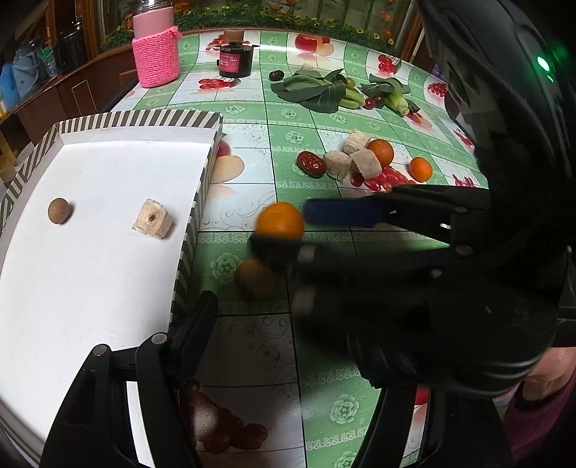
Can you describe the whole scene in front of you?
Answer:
My black gripper is over a table covered with a green and white patterned tablecloth. Small round orange items, pale chunks, a dark red wrinkled item and some leafy greens are spread across it. A white container with a striped rim stands on the left, with a dark jar and a pink bottle-like object farther back.
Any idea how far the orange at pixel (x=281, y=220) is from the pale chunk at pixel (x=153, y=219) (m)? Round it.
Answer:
Roughly 0.08 meters in a straight line.
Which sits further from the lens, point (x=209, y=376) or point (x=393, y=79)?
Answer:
The more distant is point (x=393, y=79).
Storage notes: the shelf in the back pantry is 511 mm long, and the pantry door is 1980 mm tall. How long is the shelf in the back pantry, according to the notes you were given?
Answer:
511 mm
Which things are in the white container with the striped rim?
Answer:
A small brown ball and a pale chunk are in the container.
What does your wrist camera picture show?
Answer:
It shows my black gripper above a table with small food-like items and a white, striped-rim container.
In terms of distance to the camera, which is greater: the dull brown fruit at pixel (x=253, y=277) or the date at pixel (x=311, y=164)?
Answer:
The date is the farther one.
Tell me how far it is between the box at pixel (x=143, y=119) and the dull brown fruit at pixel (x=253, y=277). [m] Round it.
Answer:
0.19 meters
